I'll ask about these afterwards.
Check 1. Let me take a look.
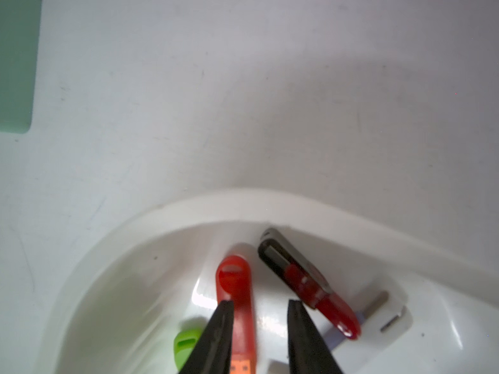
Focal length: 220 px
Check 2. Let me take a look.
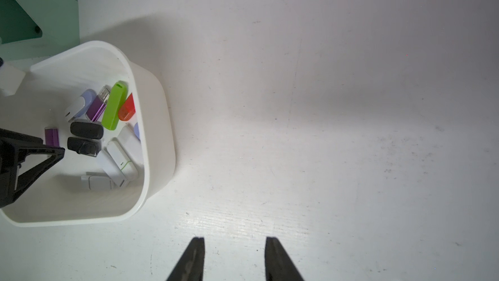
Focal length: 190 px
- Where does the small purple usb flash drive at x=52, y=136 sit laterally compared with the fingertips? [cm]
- left: 26.1 centimeters
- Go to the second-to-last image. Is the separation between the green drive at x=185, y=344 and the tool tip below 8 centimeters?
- yes
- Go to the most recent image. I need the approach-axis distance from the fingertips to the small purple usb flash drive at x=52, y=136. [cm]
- 18.3 centimeters
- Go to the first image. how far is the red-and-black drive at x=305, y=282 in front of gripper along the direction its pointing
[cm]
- 0.7 centimeters
